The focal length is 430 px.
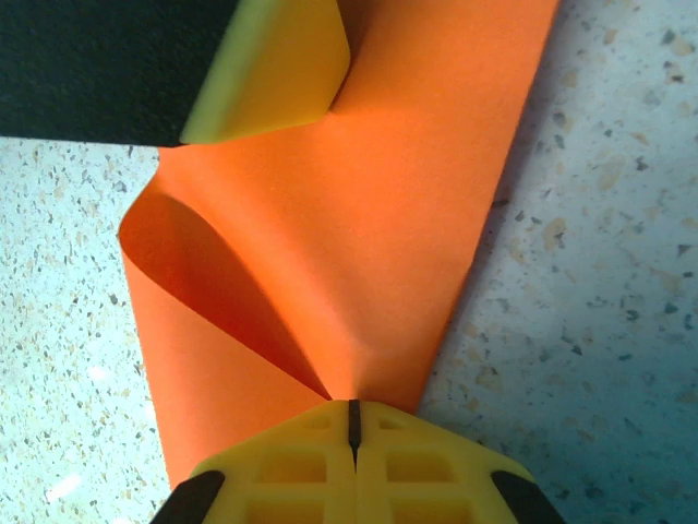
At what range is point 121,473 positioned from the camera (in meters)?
0.14

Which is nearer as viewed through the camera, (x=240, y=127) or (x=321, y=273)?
(x=240, y=127)

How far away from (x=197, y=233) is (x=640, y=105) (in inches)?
4.04

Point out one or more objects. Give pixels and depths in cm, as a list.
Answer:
- paper [360, 218]: 9.1 cm

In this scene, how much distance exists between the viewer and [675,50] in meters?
0.07

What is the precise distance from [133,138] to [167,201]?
6.7cm

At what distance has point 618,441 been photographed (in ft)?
0.23

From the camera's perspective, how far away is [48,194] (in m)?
0.16

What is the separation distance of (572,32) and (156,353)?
0.12m

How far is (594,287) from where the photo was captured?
72mm

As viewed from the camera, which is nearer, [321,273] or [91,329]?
[321,273]

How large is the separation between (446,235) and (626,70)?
0.04 metres

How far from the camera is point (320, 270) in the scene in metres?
0.10

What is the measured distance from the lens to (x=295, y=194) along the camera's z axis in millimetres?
100

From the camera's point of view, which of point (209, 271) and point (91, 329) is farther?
point (91, 329)

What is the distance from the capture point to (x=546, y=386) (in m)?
0.08

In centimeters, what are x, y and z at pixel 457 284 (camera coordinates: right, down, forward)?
(2.1, 0.3, 8.2)

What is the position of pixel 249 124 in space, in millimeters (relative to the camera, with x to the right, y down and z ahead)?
(-16, -23, 69)
